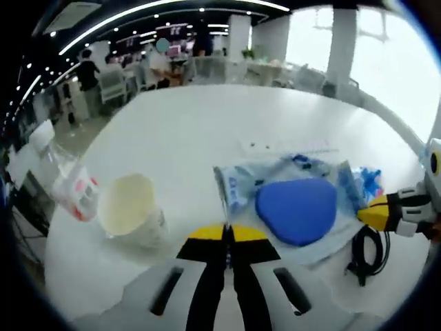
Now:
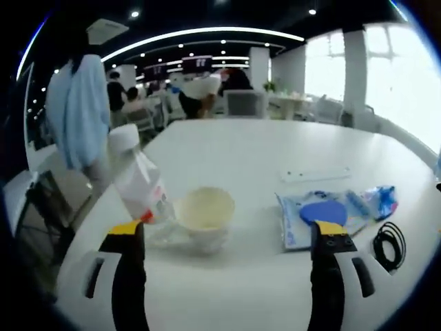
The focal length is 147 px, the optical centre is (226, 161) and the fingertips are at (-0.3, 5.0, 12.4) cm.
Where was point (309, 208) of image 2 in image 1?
[269, 191]
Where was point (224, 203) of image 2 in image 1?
[144, 195]
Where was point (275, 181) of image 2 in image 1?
[233, 154]
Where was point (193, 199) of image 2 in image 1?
[114, 191]
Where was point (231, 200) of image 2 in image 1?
[153, 188]
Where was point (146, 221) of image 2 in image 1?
[79, 218]
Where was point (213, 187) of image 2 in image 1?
[134, 175]
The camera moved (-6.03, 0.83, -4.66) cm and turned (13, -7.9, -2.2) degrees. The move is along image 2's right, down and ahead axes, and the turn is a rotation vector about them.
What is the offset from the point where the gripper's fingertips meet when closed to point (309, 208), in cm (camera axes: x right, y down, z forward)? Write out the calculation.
Match in image 1: (269, 191)
Lens distortion: too large to triangulate
Depth by eye: about 22.4 cm
Right of the camera: about 15.1 cm
Down from the camera: about 8.5 cm
Offset = (right, down, depth) - fingertips = (15.1, 8.5, 22.4) - (-0.3, 5.0, 12.4) = (15.4, 3.5, 10.0) cm
Would the fingertips close on that exact spot? no
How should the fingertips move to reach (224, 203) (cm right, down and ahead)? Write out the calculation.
Match in image 1: (144, 195)
Lens distortion: too large to triangulate
Depth by eye: about 16.7 cm
Right of the camera: about -0.2 cm
Down from the camera: about 5.0 cm
Offset = (right, down, depth) - fingertips = (-0.2, 5.0, 16.7) - (-0.3, 5.0, 12.4) = (0.1, 0.0, 4.3) cm
Would the fingertips close on that exact spot? no
